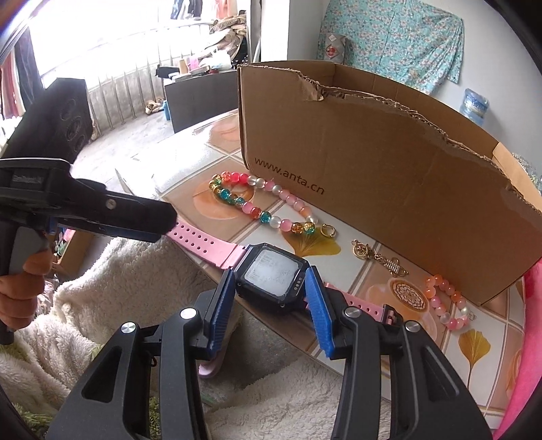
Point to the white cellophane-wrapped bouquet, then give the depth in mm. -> white cellophane-wrapped bouquet not visible
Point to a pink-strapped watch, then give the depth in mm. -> column 271, row 276, 127 millimetres
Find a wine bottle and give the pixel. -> not in view
